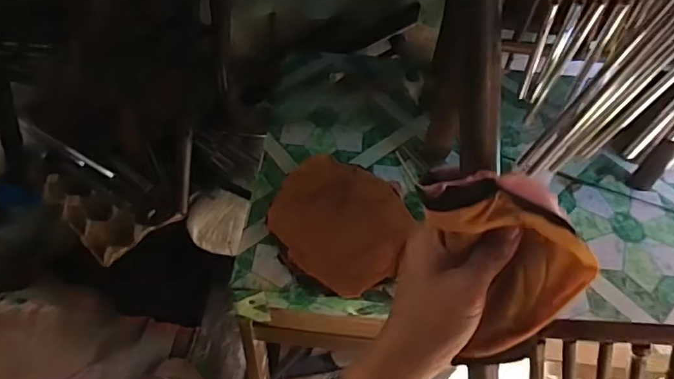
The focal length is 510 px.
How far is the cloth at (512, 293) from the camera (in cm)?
34.4
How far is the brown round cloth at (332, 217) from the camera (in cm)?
56.9
